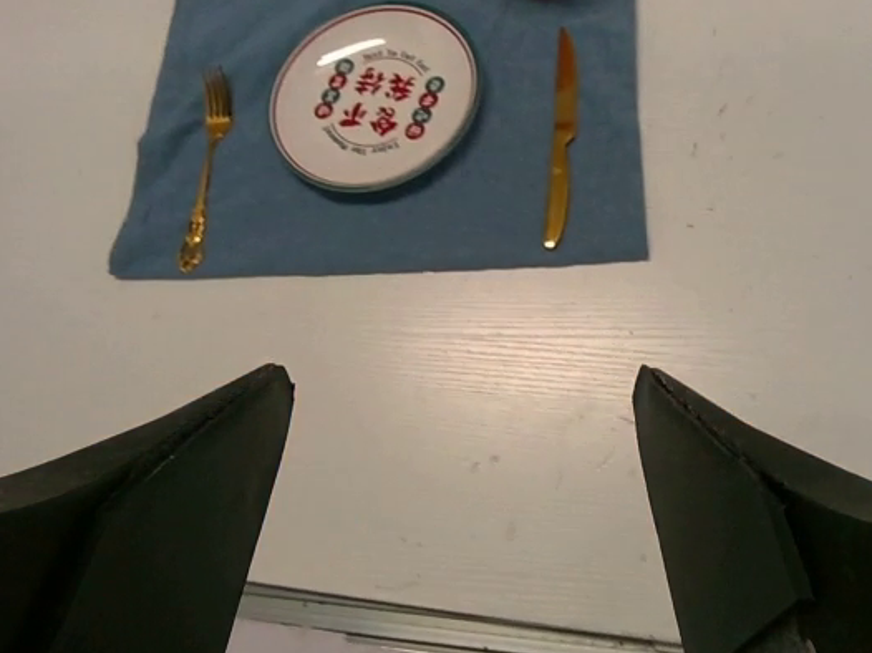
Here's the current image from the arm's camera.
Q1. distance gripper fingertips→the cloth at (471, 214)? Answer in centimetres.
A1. Estimated at 40.6 centimetres.

